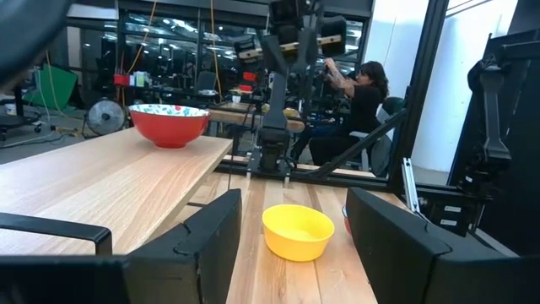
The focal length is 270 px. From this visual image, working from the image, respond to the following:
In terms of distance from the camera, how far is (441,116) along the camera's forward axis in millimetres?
3372

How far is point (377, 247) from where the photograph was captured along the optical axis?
0.082 meters

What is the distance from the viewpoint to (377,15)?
3.969m

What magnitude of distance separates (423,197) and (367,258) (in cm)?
80.1

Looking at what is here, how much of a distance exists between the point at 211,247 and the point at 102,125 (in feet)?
15.824

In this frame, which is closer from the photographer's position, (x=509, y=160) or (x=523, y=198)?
(x=509, y=160)

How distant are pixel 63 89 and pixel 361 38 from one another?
483.1 centimetres

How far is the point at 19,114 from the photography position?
4055 millimetres

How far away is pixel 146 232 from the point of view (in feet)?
0.648

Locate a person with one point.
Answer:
(363, 94)

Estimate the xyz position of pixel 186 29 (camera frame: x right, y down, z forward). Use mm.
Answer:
(-1314, -1943, 4205)

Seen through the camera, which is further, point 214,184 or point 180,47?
point 180,47

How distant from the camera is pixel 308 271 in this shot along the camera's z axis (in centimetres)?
40.5

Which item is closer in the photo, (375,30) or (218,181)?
(218,181)

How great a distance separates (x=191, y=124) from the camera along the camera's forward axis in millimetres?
391

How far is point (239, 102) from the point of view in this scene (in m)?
2.639

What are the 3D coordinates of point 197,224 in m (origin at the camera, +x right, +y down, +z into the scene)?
(-0.020, 0.019, 0.073)

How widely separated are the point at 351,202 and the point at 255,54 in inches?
16.56
